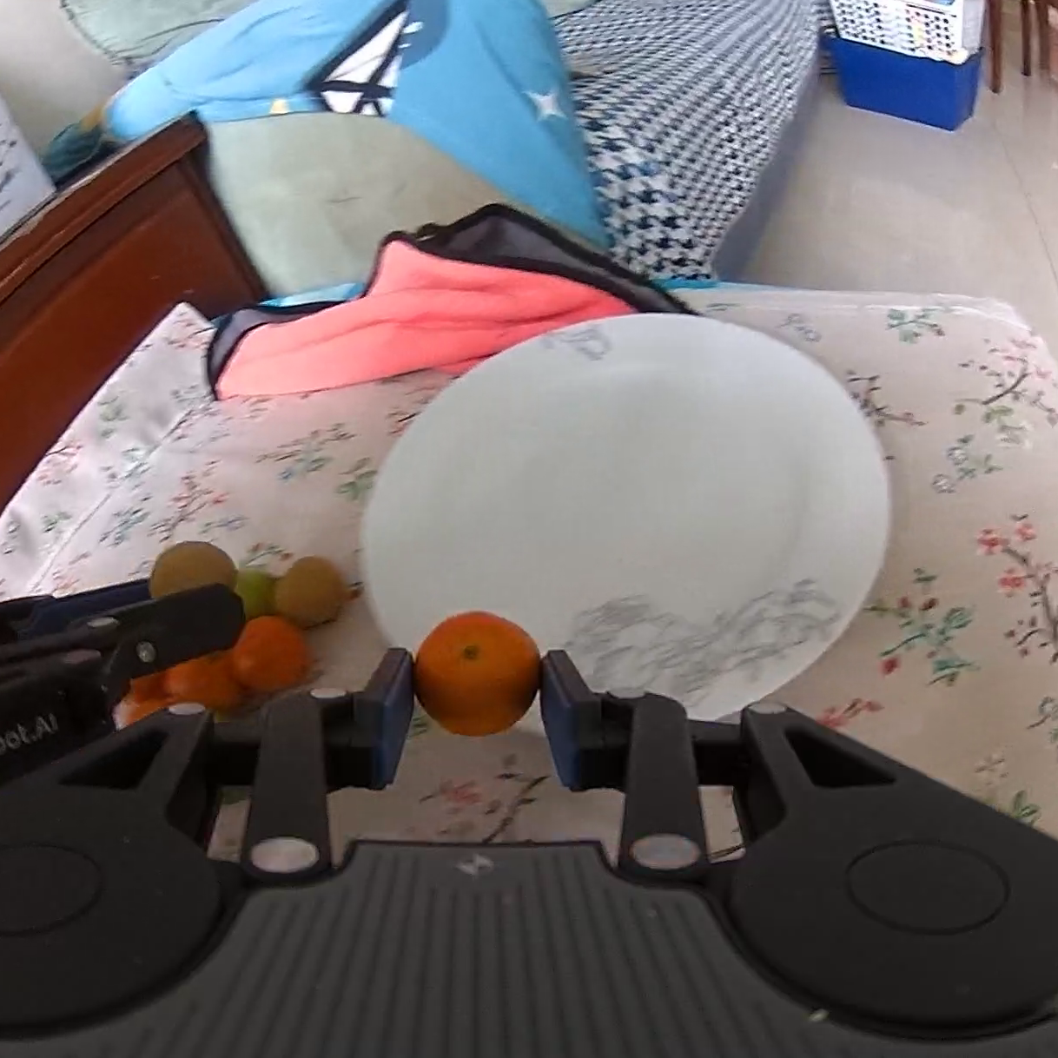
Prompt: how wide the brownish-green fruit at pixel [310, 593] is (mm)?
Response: 26 mm

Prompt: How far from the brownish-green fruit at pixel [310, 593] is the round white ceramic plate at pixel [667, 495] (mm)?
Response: 142 mm

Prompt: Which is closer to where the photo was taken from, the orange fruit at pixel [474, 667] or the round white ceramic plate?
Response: the orange fruit

